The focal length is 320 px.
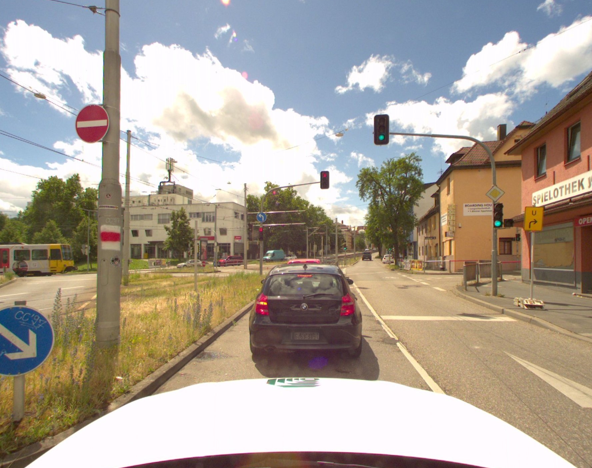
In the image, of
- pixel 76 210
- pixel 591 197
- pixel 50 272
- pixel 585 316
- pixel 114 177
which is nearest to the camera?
pixel 114 177

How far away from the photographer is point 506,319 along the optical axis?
7.71 meters

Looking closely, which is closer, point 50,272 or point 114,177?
point 114,177

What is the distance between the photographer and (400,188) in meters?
35.5

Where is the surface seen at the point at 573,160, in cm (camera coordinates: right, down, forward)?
(979, -254, 1189)

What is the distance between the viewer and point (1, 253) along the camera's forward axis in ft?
108

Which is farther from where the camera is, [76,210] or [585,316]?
[76,210]

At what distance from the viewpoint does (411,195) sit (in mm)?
37502

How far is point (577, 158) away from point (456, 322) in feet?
28.9

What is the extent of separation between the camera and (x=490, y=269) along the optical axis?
16.7 metres

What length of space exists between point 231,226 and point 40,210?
4031cm

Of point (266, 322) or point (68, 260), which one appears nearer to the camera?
point (266, 322)

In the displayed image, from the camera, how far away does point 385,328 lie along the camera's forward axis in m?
6.75

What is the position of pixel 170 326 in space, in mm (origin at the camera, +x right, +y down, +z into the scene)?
(-2431, 1764, 6044)

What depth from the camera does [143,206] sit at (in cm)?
7446

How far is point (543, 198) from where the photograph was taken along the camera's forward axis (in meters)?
12.2

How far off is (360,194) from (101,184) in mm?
36083

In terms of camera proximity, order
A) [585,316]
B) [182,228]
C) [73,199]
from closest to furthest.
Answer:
1. [585,316]
2. [182,228]
3. [73,199]

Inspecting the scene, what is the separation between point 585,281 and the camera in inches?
440

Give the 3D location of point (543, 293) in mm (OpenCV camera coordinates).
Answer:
(8852, 2140, 11713)

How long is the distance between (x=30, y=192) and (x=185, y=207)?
30097 millimetres

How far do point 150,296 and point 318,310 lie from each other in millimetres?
8795

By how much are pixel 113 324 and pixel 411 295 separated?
10.6m
